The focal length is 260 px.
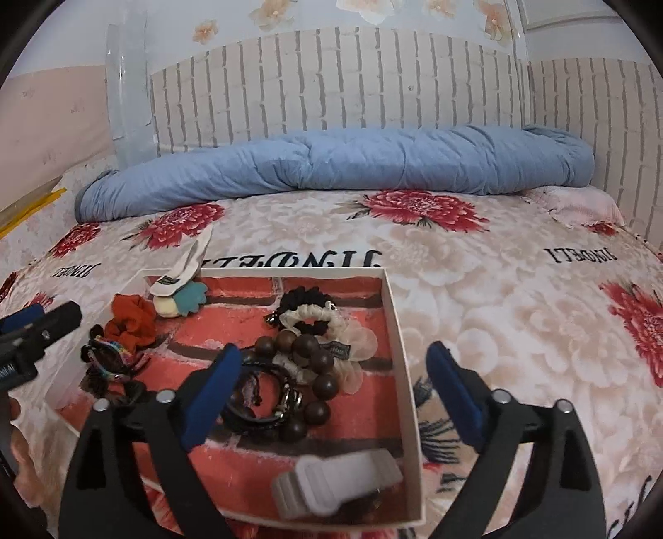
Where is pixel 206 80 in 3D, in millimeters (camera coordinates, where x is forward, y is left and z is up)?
(782, 554, 839)

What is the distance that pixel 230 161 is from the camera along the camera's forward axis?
62.2 cm

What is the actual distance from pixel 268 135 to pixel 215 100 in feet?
1.017

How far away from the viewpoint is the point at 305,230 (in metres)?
0.433

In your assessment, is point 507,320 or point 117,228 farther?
point 117,228

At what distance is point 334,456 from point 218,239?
0.407 meters

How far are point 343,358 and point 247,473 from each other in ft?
0.379

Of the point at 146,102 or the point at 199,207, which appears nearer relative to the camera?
the point at 199,207

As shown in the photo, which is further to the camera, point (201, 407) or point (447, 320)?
point (447, 320)

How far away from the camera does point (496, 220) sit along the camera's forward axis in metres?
0.456

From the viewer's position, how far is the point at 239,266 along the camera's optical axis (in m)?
0.349

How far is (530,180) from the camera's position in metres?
0.544

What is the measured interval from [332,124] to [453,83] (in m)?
0.576

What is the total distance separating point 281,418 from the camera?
0.146 meters

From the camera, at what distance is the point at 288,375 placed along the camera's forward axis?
18.1cm

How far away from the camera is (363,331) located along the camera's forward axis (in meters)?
0.214

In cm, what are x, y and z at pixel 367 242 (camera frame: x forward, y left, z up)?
(38.7, -5.4, 4.5)
